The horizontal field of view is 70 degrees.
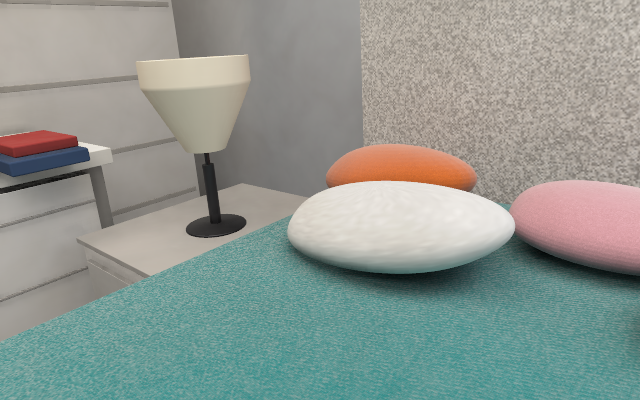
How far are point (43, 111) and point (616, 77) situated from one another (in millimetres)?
1868

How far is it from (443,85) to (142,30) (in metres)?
1.417

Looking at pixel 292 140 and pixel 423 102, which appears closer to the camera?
pixel 423 102

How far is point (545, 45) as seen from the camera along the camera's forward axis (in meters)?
1.047

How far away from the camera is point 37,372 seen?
1.985 feet

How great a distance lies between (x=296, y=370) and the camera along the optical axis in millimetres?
580

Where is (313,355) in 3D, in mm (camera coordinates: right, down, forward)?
(-9, 205, 606)

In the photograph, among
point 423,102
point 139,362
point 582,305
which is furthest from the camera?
point 423,102

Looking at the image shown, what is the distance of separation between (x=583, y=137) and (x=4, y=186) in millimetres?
1395

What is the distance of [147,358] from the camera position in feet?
2.034

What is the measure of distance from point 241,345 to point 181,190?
5.808 ft

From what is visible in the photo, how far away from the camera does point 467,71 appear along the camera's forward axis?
3.868ft

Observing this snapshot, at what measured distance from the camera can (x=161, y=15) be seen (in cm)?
205.9

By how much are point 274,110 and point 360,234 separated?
5.815ft

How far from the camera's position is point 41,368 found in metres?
0.613

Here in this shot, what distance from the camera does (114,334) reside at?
0.678 metres

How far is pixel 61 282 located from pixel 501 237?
1.189 metres

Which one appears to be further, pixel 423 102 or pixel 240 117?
pixel 240 117

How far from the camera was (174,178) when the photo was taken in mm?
2248

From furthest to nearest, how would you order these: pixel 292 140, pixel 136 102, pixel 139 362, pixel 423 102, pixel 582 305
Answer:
1. pixel 292 140
2. pixel 136 102
3. pixel 423 102
4. pixel 582 305
5. pixel 139 362

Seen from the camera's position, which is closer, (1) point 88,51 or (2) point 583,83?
(2) point 583,83

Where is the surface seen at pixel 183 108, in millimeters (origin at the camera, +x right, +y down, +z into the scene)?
(-304, -204, 1023)

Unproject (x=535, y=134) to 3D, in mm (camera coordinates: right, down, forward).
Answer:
(523, -159, 1114)
